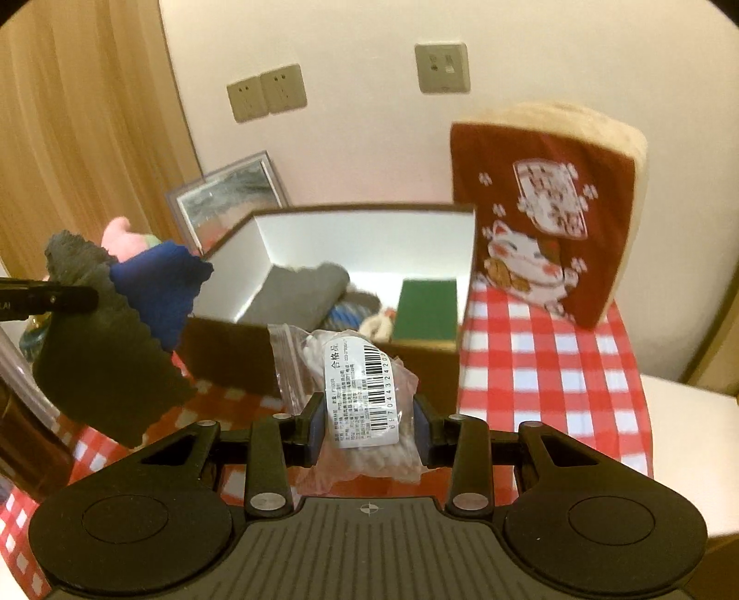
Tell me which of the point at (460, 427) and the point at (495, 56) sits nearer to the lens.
The point at (460, 427).

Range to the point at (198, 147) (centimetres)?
66.1 cm.

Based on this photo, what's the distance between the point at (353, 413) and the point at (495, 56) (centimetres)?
57.8 cm.

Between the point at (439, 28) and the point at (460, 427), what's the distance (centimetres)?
59.5 cm.

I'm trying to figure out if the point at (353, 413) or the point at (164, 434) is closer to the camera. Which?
The point at (353, 413).

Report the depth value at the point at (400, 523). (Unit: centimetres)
5.2 cm.

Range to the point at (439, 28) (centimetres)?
40.1 cm.

